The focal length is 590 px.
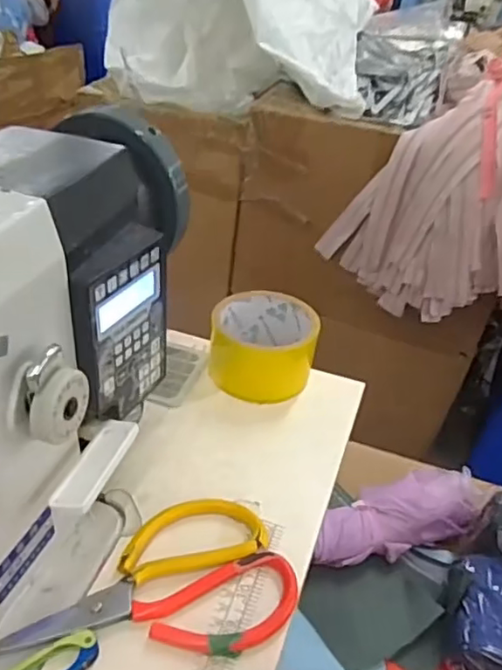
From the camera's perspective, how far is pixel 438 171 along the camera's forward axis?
3.321ft

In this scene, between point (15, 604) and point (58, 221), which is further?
point (15, 604)

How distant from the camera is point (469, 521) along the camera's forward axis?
65.1cm

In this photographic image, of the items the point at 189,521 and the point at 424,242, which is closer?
the point at 189,521

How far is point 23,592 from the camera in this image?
1.105 ft

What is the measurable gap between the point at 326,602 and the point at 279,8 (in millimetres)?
987

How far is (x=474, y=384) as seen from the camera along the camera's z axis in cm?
160.0

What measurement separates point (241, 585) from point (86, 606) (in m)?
0.098

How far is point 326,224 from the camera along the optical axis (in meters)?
1.166

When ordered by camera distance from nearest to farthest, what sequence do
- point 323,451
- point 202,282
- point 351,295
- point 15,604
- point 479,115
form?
point 15,604
point 323,451
point 479,115
point 351,295
point 202,282

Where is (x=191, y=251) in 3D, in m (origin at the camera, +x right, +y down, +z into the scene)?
(-0.135, -0.182, 1.328)

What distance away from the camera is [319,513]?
0.415 m

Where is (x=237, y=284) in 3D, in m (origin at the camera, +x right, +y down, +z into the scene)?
(-0.032, -0.107, 1.319)

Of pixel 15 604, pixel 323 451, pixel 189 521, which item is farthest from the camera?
pixel 323 451

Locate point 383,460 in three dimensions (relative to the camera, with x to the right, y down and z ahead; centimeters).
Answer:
(16.3, 15.8, 73.6)

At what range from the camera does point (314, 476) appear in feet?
1.446

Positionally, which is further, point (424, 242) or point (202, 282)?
point (202, 282)

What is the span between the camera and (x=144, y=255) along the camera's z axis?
1.141 feet

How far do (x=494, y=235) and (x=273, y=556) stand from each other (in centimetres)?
78.7

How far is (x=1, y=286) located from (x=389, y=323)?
1.013 meters

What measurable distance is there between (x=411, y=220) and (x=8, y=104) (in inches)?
61.65

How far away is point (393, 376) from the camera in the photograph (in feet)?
4.088

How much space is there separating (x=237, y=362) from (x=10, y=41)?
95.63 inches
